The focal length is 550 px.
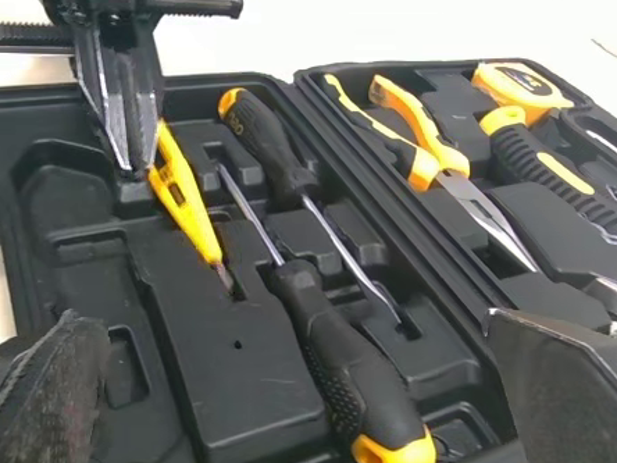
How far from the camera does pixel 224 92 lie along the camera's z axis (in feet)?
0.938

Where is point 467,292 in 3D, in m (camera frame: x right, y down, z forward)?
(0.059, 0.023, 0.205)

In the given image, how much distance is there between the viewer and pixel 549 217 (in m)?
0.255

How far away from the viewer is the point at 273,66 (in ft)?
1.162

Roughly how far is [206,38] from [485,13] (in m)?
0.292

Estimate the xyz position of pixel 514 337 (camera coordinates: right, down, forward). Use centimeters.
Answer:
(3.5, 1.8, 9.5)

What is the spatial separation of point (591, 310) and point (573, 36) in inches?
15.80

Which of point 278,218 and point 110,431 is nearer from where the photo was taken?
point 110,431

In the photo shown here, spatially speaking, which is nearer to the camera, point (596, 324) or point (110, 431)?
point (110, 431)

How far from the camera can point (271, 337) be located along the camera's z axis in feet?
0.579

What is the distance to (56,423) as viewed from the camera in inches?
2.74

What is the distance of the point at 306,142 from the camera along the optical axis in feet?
0.876

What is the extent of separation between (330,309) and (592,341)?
0.114 m

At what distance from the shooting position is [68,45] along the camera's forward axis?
9.73 inches

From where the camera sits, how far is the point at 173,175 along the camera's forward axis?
22.2 centimetres

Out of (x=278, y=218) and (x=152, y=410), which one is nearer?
(x=152, y=410)

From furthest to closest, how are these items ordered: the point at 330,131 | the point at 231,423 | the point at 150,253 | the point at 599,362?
the point at 330,131 → the point at 150,253 → the point at 231,423 → the point at 599,362

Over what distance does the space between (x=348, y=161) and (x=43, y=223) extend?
0.133 meters

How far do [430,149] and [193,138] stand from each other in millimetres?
119

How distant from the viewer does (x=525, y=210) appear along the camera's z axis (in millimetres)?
255

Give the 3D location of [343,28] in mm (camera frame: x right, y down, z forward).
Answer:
(26, -156, 433)

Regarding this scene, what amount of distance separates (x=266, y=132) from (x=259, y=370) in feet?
0.431

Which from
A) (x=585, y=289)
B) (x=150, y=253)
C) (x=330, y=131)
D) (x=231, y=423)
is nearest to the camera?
(x=231, y=423)
